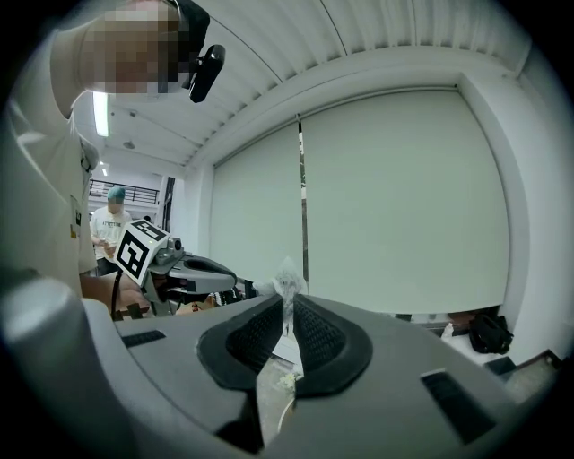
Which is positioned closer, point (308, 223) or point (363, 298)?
point (363, 298)

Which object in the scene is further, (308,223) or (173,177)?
(173,177)

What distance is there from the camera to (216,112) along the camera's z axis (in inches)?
55.77

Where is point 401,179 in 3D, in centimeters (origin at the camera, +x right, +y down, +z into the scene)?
(84.5, -36.4, 81.0)

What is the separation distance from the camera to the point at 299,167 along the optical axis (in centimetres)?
127.5

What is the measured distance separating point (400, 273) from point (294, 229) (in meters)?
0.942

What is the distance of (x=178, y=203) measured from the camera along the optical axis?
9.404ft

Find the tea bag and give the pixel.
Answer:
(289, 273)

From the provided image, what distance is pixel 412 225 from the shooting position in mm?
767

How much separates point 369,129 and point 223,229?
6.944 feet

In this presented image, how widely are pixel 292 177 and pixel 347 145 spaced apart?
0.592 metres

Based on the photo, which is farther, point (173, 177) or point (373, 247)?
point (173, 177)

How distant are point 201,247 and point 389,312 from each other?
2544mm

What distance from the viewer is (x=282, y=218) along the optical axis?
1.343m

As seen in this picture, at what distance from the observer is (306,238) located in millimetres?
1205

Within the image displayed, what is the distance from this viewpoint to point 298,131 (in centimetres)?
130.4

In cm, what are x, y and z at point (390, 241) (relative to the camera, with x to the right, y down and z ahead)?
(74.3, 9.7, 84.9)

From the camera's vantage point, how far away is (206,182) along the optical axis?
6.946ft
